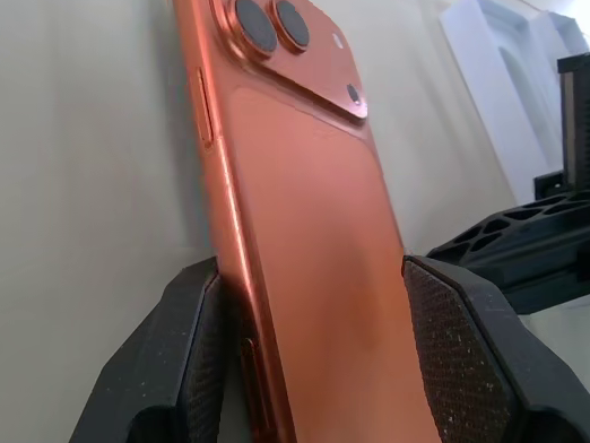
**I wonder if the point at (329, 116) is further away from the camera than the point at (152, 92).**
Yes

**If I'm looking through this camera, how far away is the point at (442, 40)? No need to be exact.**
10 in

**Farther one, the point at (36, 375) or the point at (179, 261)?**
The point at (179, 261)

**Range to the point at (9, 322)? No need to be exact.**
3 in

